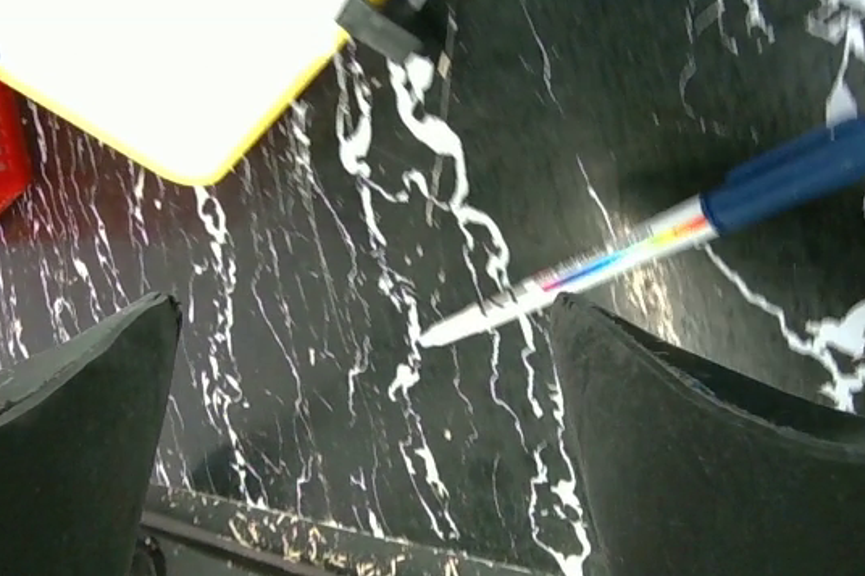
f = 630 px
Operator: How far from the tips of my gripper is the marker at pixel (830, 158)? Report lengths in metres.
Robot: 0.116 metres.
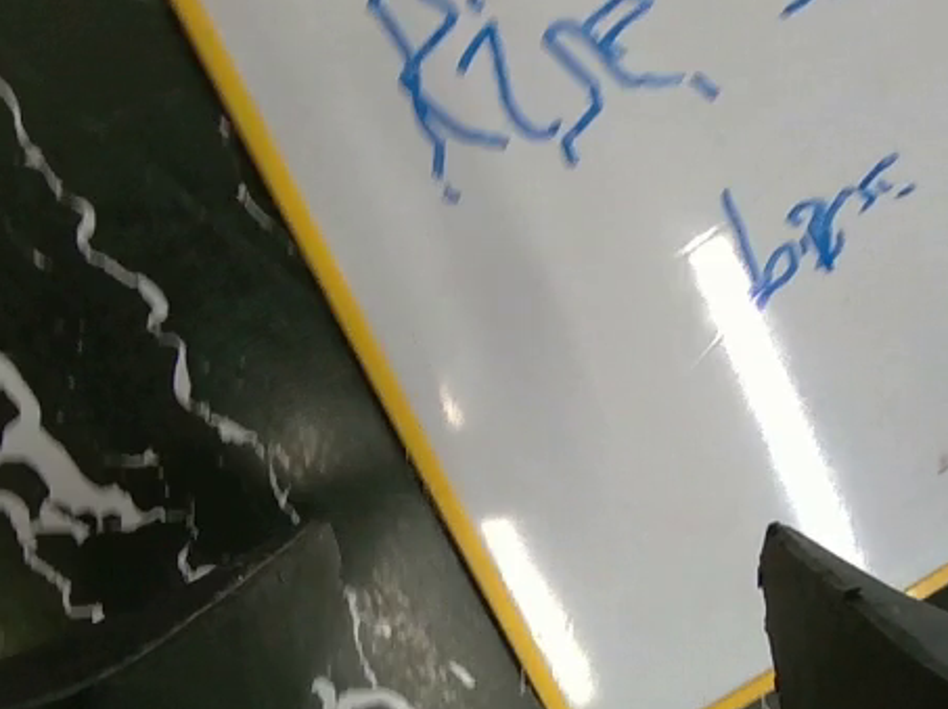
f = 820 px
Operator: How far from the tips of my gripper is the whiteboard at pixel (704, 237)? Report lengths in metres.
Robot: 0.121 metres.
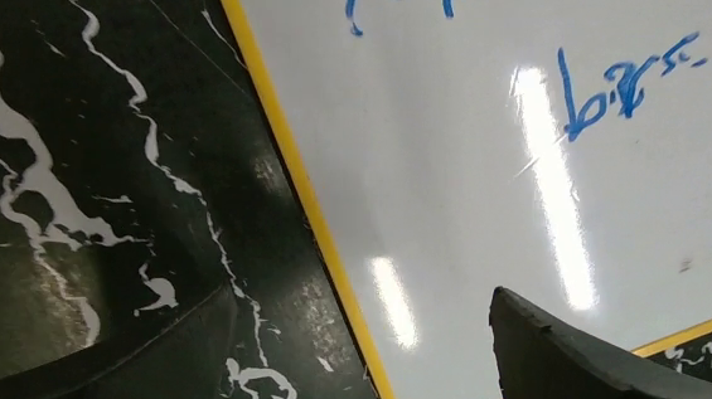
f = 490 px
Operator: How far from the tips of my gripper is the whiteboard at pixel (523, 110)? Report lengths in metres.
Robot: 0.100 metres.
